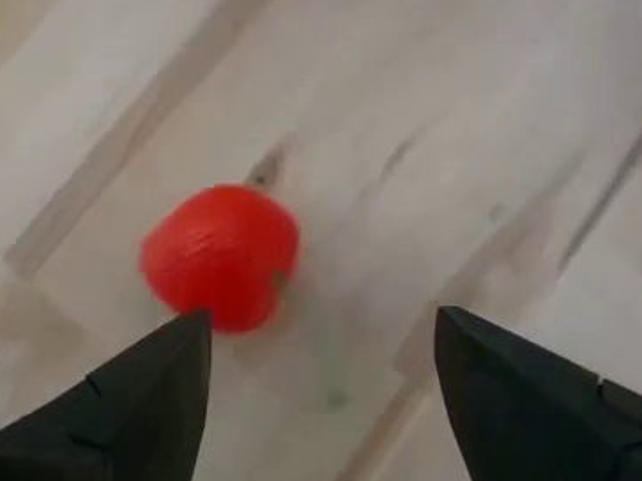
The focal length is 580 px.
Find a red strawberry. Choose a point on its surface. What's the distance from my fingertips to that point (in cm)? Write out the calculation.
Where the fingertips would meet: at (328, 328), depth ≈ 11.0 cm
Red strawberry: at (221, 246), depth ≈ 14.4 cm
Ahead = object depth - fingertip depth = 14.4 - 11.0 = 3.4 cm
Right of the fingertips ≈ -2.4 cm
Down from the fingertips ≈ -1.4 cm
Straight-line distance = √(ahead² + right² + down²) = √(3.4² + (-2.4)² + (-1.4)²) = 4.4 cm
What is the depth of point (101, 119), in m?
0.180
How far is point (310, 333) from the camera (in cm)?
16.3
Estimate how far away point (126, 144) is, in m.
0.177
